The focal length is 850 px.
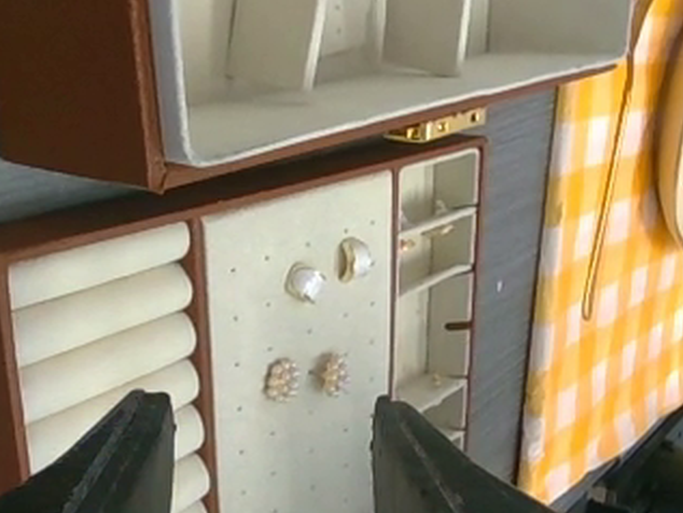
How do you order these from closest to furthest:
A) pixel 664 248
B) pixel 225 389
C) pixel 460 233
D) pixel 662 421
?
pixel 225 389, pixel 460 233, pixel 664 248, pixel 662 421

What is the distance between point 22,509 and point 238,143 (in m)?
0.109

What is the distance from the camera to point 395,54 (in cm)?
28.6

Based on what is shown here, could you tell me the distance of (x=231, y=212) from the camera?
23.6cm

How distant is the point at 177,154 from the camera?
165mm

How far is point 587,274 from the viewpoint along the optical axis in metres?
0.496

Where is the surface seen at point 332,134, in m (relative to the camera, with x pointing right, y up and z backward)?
(-0.002, 0.028, -0.201)

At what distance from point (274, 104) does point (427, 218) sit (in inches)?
4.31

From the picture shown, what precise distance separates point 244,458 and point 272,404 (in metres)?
0.019

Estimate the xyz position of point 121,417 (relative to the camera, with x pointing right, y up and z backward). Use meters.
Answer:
(-0.033, -0.024, -0.123)

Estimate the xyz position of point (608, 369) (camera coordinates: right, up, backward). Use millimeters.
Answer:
(173, -74, -557)

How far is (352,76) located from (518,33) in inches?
3.63

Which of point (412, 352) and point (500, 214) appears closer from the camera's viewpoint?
point (412, 352)

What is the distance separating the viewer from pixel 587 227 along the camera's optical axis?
0.479 meters

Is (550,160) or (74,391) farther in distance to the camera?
(550,160)

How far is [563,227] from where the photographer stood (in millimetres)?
451

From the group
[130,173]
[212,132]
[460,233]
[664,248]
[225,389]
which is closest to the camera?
[130,173]

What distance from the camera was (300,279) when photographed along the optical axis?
0.844ft

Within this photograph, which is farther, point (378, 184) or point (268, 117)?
point (378, 184)

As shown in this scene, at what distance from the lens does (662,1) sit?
0.503 m

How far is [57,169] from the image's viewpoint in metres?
0.183

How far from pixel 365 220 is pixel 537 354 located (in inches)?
8.42
